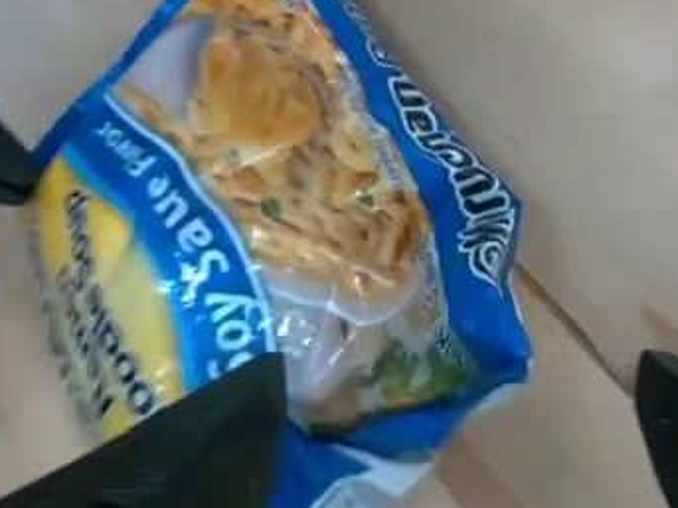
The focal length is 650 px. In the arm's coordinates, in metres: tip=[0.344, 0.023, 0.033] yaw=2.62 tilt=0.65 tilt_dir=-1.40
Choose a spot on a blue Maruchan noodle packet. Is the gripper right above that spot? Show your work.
Blue Maruchan noodle packet: pixel (271, 212)
Where the gripper would land: (505, 388)
Gap right in the image ≈ -0.041 m
Gap up in the image ≈ 0.034 m
Image right, in the arm's axes = (cos(yaw), sin(yaw)) = (cos(2.62), sin(2.62)) = (-0.867, 0.498)
Image up, in the arm's axes = (-sin(yaw), cos(yaw)) = (-0.498, -0.867)
Move = gap right * image right + gap up * image up = -0.041 * (-0.867, 0.498) + 0.034 * (-0.498, -0.867) = (0.019, -0.050) m
Target = tip + move = (0.344, 0.023) + (0.019, -0.050) = (0.363, -0.027) m
Length of the move = sqrt(0.019^2 + (-0.050)^2) = 0.053 m
Lined up (within 0.02 m)? 0.053 >= 0.02, so no
